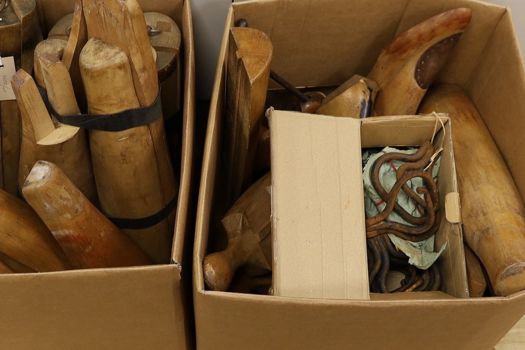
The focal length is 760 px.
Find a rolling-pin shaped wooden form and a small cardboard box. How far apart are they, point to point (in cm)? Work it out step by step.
Rolling-pin shaped wooden form: pixel (486, 196), depth ≈ 116.4 cm
Small cardboard box: pixel (344, 199), depth ≈ 107.7 cm
Offset across the image ≈ 23.6 cm
Depth offset = 116.4 - 107.7 = 8.7 cm
Straight-line distance = √(offset across the image² + depth offset²) = √(23.6² + 8.7²) = 25.2 cm
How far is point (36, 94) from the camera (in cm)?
107.0
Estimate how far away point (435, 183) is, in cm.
115.4
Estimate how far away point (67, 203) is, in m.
1.038
